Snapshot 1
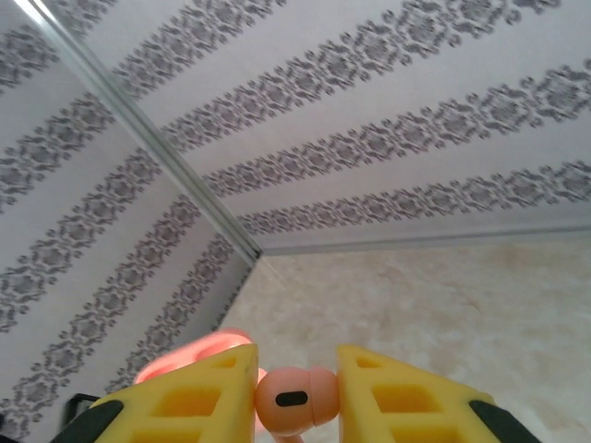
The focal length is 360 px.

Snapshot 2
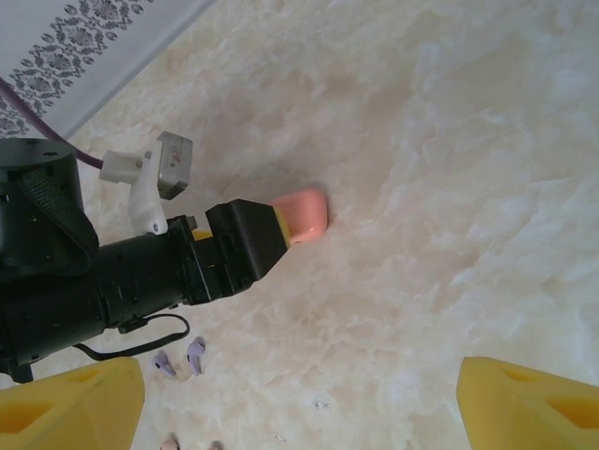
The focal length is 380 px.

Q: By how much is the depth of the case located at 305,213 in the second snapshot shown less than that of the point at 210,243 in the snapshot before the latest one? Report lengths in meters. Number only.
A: 0.557
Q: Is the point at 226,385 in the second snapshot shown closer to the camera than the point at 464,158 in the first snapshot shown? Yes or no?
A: yes
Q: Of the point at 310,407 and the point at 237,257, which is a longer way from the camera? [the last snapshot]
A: point at 310,407
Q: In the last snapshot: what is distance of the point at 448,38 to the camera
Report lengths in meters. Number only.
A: 0.309
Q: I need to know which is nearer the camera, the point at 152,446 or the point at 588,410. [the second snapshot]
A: point at 588,410
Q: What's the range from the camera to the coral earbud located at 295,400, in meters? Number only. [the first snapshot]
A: 0.087
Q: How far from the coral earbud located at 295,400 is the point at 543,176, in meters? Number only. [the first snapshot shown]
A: 0.543
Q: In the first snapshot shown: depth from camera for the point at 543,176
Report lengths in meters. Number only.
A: 0.496
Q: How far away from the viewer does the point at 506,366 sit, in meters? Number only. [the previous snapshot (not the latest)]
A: 0.435
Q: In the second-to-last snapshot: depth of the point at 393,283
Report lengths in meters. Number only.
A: 0.621
